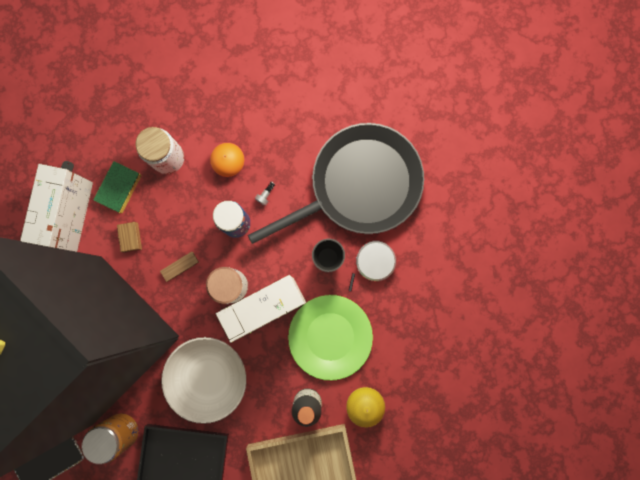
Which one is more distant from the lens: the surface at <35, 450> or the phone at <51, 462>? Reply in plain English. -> The phone at <51, 462> is the more distant one.
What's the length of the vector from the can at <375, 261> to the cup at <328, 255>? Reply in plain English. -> roughly 0.11 metres
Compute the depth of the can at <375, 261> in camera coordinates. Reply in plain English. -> Roughly 1.46 metres from the viewpoint.
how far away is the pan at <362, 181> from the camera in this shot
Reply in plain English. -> Looks like 1.50 metres.
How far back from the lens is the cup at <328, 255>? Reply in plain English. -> 1.49 metres from the camera.
